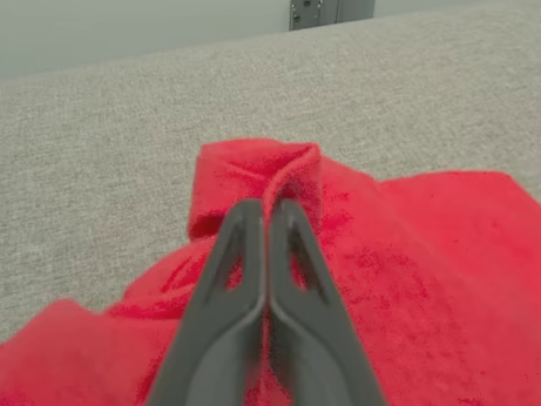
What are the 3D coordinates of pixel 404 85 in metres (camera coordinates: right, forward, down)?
(0.070, 0.300, -0.062)

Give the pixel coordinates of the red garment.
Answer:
(488, 372)

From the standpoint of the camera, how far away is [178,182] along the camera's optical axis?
24.8 centimetres

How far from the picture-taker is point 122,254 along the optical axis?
0.22 m

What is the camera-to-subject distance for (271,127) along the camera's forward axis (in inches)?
10.74

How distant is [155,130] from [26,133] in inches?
2.58

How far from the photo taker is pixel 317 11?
0.65m

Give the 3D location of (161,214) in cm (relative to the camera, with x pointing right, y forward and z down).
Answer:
(-4.5, 23.5, 0.4)

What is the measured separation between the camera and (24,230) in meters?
0.23

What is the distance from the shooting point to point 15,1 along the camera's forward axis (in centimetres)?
54.2

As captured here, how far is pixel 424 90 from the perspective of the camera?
296 millimetres

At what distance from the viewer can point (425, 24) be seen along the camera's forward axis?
36.7 centimetres
